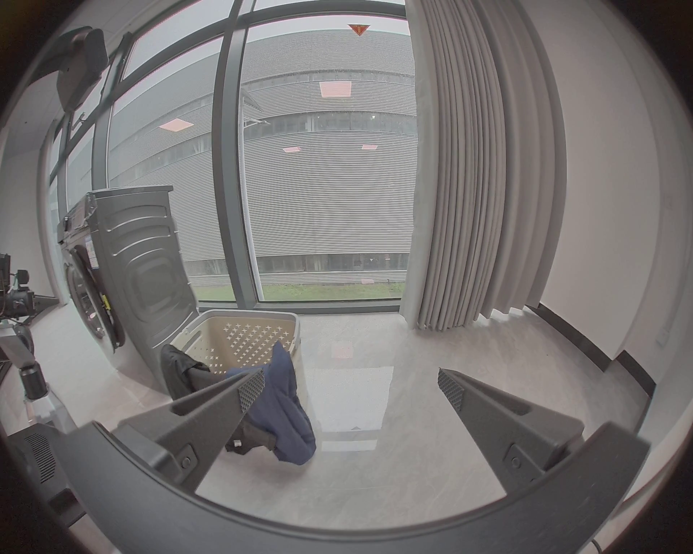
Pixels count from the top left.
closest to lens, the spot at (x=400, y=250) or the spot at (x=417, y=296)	The spot at (x=417, y=296).
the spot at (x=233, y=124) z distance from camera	76 centimeters.
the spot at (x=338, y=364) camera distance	80 centimeters.
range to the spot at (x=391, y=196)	100 centimeters.
